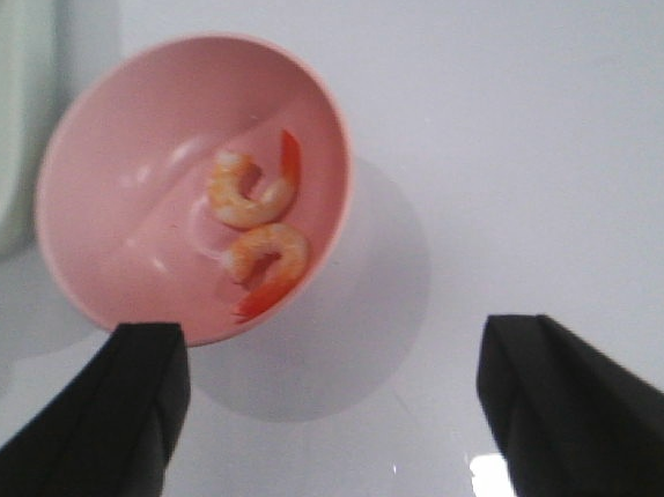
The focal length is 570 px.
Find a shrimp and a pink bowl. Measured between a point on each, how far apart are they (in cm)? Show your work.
Shrimp: at (242, 213), depth ~ 27.4 cm
Pink bowl: at (131, 239), depth ~ 27.0 cm
Gap in the image plane ~ 5.3 cm
Depth gap = 27.4 - 27.0 = 0.4 cm
Distance = sqrt(gap in the image plane**2 + depth gap**2) = sqrt(5.3**2 + 0.4**2) = 5.3 cm
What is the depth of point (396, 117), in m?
0.286
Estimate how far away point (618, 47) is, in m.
0.278
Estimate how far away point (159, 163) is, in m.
0.278
